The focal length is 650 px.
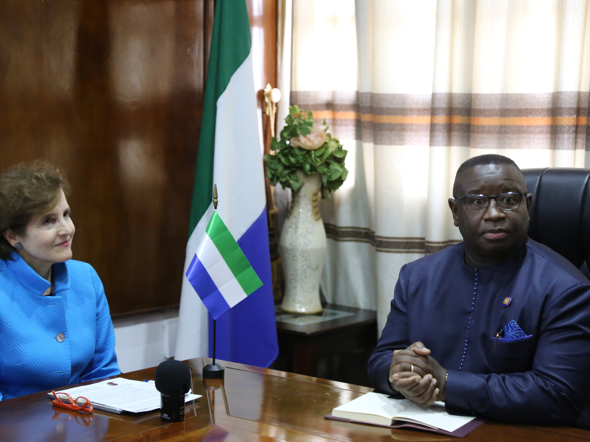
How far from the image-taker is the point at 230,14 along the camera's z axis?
2867 millimetres

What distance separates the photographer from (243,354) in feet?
9.50

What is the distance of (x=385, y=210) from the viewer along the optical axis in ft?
10.0

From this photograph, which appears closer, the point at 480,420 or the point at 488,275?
the point at 480,420

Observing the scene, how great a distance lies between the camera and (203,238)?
1899 millimetres

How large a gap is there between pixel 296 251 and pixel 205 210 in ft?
1.58

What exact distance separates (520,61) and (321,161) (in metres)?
0.95

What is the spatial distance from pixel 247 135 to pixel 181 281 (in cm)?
76

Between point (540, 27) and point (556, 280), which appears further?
point (540, 27)

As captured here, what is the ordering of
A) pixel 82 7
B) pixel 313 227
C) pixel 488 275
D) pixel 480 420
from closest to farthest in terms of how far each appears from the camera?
1. pixel 480 420
2. pixel 488 275
3. pixel 82 7
4. pixel 313 227

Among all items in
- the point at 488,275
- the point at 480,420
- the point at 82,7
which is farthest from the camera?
the point at 82,7

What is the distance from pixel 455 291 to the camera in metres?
1.67

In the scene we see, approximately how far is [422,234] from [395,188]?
0.82ft

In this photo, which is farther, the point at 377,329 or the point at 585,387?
the point at 377,329

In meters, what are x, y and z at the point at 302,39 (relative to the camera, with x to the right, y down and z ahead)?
(0.04, -0.95, 3.37)

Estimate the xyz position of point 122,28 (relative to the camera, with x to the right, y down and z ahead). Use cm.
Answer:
(-73, -81, 272)

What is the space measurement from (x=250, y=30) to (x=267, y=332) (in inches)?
54.4

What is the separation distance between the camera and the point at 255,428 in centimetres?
132

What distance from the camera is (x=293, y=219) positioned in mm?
3064

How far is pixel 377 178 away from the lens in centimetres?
309

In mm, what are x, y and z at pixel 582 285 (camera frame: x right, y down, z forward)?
(657, 147, 1485)

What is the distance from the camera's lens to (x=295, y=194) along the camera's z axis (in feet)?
10.1

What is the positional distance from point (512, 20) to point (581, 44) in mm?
309
